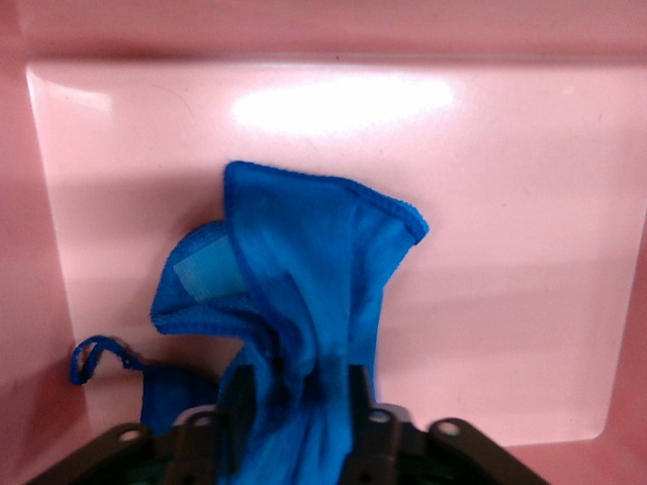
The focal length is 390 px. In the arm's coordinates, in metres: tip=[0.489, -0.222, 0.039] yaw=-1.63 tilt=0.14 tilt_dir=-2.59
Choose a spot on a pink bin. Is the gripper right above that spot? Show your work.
Pink bin: at (495, 113)
Spot straight below the gripper: (299, 377)
Gap right in the picture ≈ 0.097 m
Gap up in the picture ≈ 0.113 m
Picture right, in the arm's axes = (cos(yaw), sin(yaw)) = (cos(-1.63), sin(-1.63)) = (-0.059, -0.998)
Picture up, in the arm's axes = (-sin(yaw), cos(yaw)) = (0.998, -0.059)
Move = gap right × picture right + gap up × picture up = 0.097 × (-0.059, -0.998) + 0.113 × (0.998, -0.059) = (0.107, -0.103) m
Target = tip + move = (0.489, -0.222) + (0.107, -0.103) = (0.596, -0.325) m
Distance to move = √(0.107² + (-0.103)²) = 0.149 m
Lined up (within 0.02 m)? 0.149 ≥ 0.02, so no
